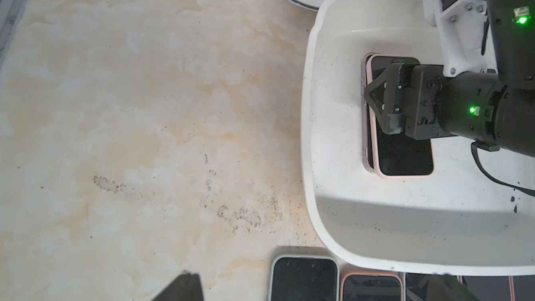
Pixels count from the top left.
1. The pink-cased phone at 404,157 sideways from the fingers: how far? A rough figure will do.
Around 5 inches to the right.
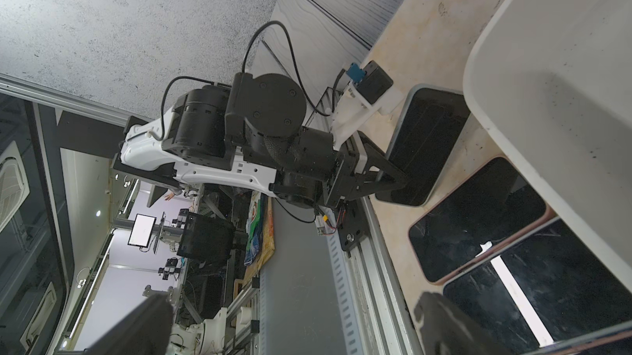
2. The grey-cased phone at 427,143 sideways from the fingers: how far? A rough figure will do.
Around 6 inches to the right.
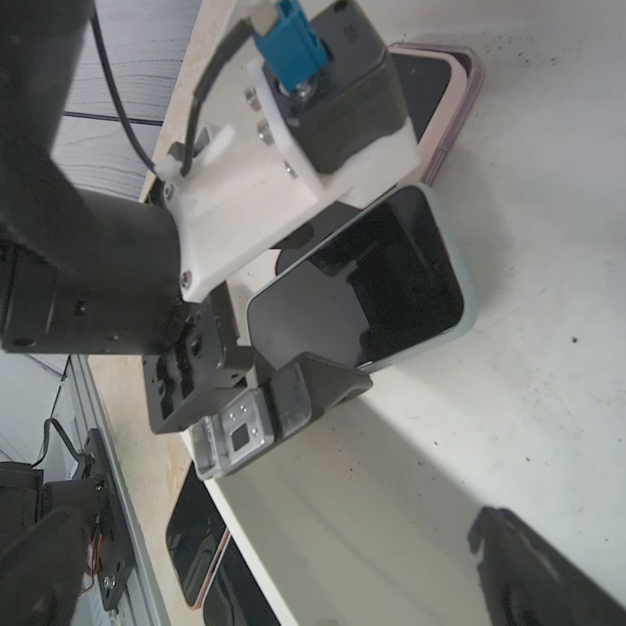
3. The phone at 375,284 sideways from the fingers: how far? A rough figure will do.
Around 2 inches to the right.
